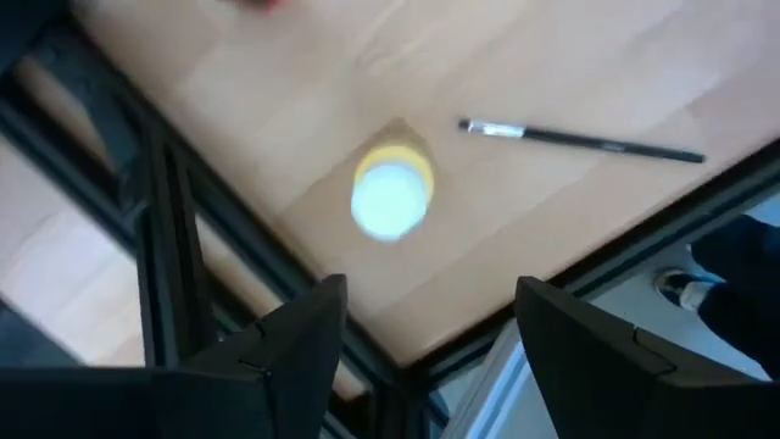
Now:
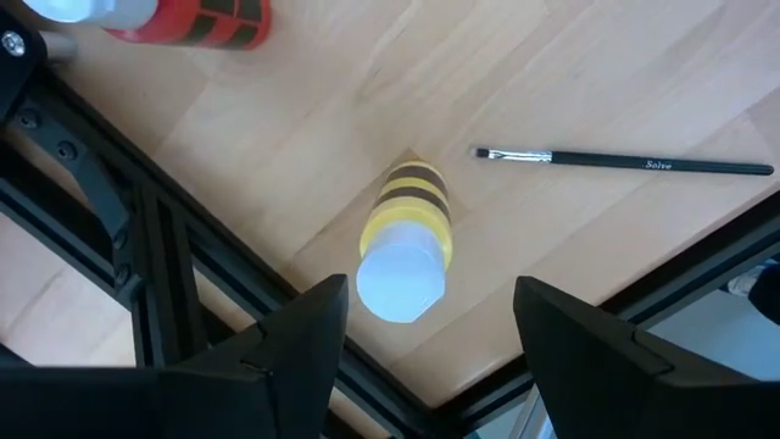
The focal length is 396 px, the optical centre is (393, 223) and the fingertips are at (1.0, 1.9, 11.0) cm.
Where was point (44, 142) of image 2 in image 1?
[61, 76]
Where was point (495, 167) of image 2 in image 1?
[474, 138]
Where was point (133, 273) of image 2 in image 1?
[139, 200]
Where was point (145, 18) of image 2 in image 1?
out of view
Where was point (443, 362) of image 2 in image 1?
[415, 321]
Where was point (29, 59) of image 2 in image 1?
[52, 1]
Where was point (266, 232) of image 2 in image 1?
[261, 185]
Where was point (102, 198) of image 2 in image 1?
[114, 134]
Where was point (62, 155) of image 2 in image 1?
[78, 90]
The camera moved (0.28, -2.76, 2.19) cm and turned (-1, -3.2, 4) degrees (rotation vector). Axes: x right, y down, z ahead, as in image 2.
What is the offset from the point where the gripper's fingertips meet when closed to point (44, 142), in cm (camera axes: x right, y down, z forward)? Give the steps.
Match in image 1: (61, 76)
Lens distortion: small
Without the rotation = (61, 76) rotated by (1, 3.2, -4) degrees = (86, 97)
Parallax in y = 97 - 142 = -45 px
Pixels from centre = 97 - 223 = -126 px
Depth = (focal length * move down - pixels from centre * move ahead) / parallax = (396 * (-2.76) - (-126) * 2.19) / (-45) = (-1092.96 - (-275.94)) / (-45) = -817.02 / (-45) = 18.2 cm
Right of the camera: about -16.3 cm
Down from the camera: about -3.8 cm
Offset = (right, down, depth) - fingertips = (-16.3, -3.8, 18.2) - (1.0, 1.9, 11.0) = (-17.3, -5.7, 7.2) cm
Between the fingers? no
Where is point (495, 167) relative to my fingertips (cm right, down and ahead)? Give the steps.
Match in image 1: (474, 138)
Lens distortion: small
Without the rotation = (474, 138) rotated by (1, 3.2, -4) degrees = (491, 123)
Parallax in y = 123 - 167 = -44 px
Pixels from centre = 123 - 223 = -100 px
Depth = (focal length * move down - pixels from centre * move ahead) / parallax = (396 * (-2.76) - (-100) * 2.19) / (-44) = (-1092.96 - (-219)) / (-44) = -873.96 / (-44) = 19.9 cm
Right of the camera = (x - centre x) * depth / focal length = (495 - 393) * 19.9 / 396 = 5.1 cm
Down from the camera = (y - centre y) * depth / focal length = (167 - 223) * 19.9 / 396 = -2.8 cm
Offset = (right, down, depth) - fingertips = (5.1, -2.8, 19.9) - (1.0, 1.9, 11.0) = (4.1, -4.7, 8.9) cm
Between the fingers? no
